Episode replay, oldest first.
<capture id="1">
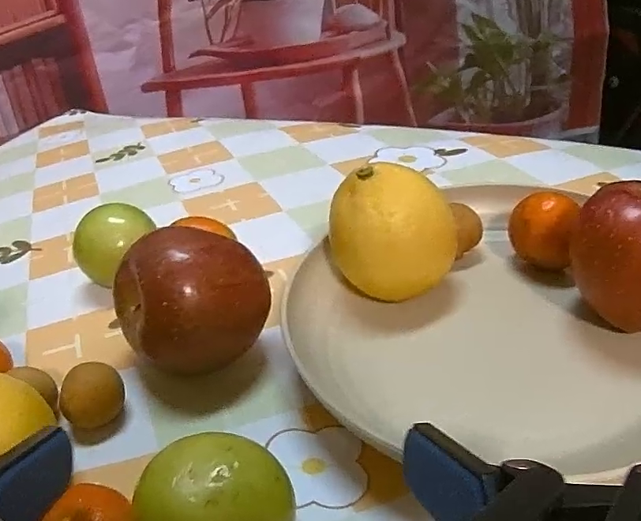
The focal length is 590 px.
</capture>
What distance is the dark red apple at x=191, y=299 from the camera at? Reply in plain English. The distance between the camera and the dark red apple at x=191, y=299 comes out to 21 centimeters.
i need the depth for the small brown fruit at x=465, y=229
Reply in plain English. The camera sees the small brown fruit at x=465, y=229 at a depth of 28 centimeters.
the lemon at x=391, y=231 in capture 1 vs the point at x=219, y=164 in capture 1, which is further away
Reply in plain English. For the lemon at x=391, y=231 in capture 1 versus the point at x=219, y=164 in capture 1, the deeper object is the point at x=219, y=164 in capture 1.
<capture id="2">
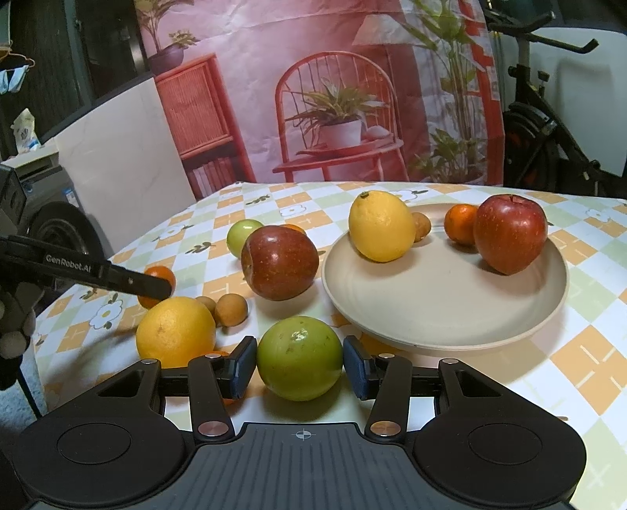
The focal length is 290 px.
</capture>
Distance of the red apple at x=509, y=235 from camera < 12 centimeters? no
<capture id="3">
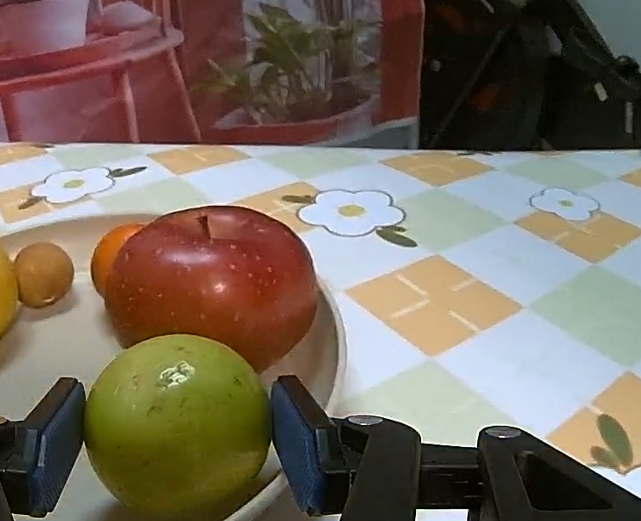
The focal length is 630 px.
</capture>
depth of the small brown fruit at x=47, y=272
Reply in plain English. The small brown fruit at x=47, y=272 sits 25 centimeters from the camera.
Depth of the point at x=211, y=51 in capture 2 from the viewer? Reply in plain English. Seen from the camera, the point at x=211, y=51 in capture 2 lies at a depth of 67 centimeters.
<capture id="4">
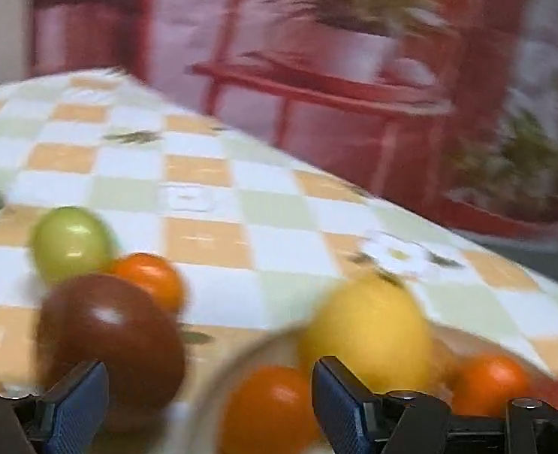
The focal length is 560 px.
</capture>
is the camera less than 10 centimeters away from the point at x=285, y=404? no
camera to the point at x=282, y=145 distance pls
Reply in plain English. The distance between the camera and the point at x=282, y=145 comes out to 95 centimeters.
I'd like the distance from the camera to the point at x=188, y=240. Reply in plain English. In this image, the depth of the point at x=188, y=240 is roughly 35 centimeters.
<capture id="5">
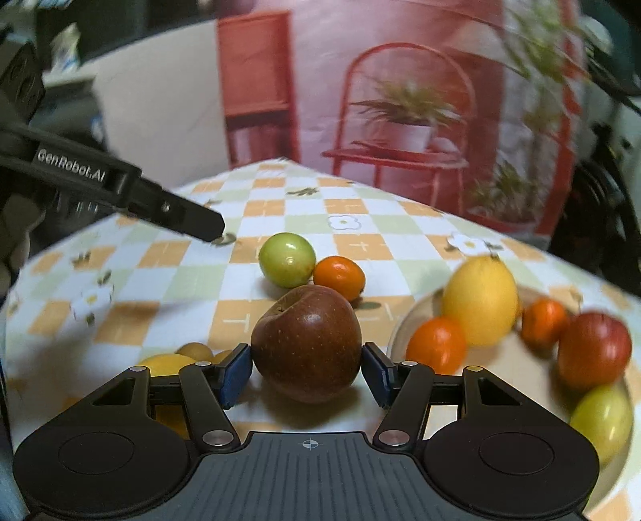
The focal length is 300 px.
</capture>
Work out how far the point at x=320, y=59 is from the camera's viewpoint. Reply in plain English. The camera is separated from the point at x=320, y=59 by 63 centimeters.
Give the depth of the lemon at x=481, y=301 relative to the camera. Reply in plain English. From where the picture was taken, the lemon at x=481, y=301 is about 16 centimeters away.
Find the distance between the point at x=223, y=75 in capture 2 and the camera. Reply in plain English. The depth of the point at x=223, y=75 in capture 2 is 72 centimeters.
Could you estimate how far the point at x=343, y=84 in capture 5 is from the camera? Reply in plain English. The estimated depth of the point at x=343, y=84 in capture 5 from the camera is 67 centimeters.
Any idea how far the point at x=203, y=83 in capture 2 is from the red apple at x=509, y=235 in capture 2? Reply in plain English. The point at x=203, y=83 in capture 2 and the red apple at x=509, y=235 in capture 2 are 90 centimeters apart.
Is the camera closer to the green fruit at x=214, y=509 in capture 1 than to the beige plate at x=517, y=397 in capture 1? yes
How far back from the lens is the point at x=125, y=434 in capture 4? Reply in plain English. Measured from the camera, the point at x=125, y=434 in capture 4 is 21 centimeters away.
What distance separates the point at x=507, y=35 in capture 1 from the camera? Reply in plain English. The distance between the camera and the point at x=507, y=35 in capture 1 comes out to 105 centimeters.
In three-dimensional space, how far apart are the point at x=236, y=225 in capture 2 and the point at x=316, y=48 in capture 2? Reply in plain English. A string stretched from the point at x=236, y=225 in capture 2 to the point at x=316, y=48 in capture 2 would measure 77 centimeters.
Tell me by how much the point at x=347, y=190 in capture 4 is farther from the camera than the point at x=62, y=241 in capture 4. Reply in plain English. The range offset of the point at x=347, y=190 in capture 4 beyond the point at x=62, y=241 in capture 4 is 20 centimeters.
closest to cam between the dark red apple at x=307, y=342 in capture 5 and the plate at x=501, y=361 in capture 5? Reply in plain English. Looking at the dark red apple at x=307, y=342 in capture 5 and the plate at x=501, y=361 in capture 5, the camera sits closer to the dark red apple.
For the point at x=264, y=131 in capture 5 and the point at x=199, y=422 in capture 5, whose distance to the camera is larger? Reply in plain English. Of the point at x=264, y=131 in capture 5 and the point at x=199, y=422 in capture 5, the one sitting further away is the point at x=264, y=131 in capture 5.
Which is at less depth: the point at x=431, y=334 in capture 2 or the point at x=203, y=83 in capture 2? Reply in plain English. Of the point at x=431, y=334 in capture 2 and the point at x=203, y=83 in capture 2, the lower depth value goes to the point at x=431, y=334 in capture 2.
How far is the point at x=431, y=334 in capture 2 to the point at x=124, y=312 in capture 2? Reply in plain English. The actual distance between the point at x=431, y=334 in capture 2 and the point at x=124, y=312 in capture 2 is close to 32 centimeters.
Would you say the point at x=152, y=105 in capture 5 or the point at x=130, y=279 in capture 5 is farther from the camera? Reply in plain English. From the camera's viewpoint, the farther of the point at x=152, y=105 in capture 5 and the point at x=130, y=279 in capture 5 is the point at x=152, y=105 in capture 5.
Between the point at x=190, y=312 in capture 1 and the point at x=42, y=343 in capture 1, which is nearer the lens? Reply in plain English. In the depth comparison of the point at x=42, y=343 in capture 1 and the point at x=190, y=312 in capture 1, the closer one is the point at x=190, y=312 in capture 1.
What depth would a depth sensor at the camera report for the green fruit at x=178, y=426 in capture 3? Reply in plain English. The depth of the green fruit at x=178, y=426 in capture 3 is 12 centimeters.
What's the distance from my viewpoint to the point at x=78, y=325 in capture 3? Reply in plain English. Along the camera's viewing axis, the point at x=78, y=325 in capture 3 is 24 centimeters out.
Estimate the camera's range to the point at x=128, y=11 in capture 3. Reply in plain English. Looking through the camera, the point at x=128, y=11 in capture 3 is about 90 centimeters away.
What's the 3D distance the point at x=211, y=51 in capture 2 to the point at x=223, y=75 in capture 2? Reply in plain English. The direct distance between the point at x=211, y=51 in capture 2 and the point at x=223, y=75 in capture 2 works out to 10 centimeters.
